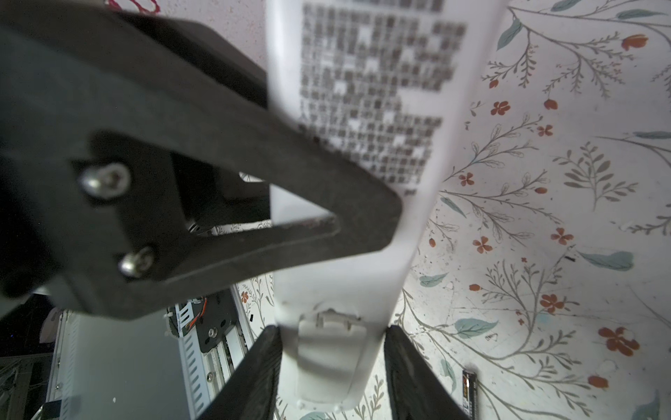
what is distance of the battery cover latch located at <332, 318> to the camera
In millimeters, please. Close to 84 millimeters.
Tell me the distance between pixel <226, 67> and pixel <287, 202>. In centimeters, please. roughly 4.0 centimeters
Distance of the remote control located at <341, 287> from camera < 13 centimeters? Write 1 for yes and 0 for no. 1
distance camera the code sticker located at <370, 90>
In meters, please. Somewhere near 0.050 meters.
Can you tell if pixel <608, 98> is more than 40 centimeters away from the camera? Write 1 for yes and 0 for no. 0
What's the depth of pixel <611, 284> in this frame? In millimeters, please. 165 millimeters, roughly.
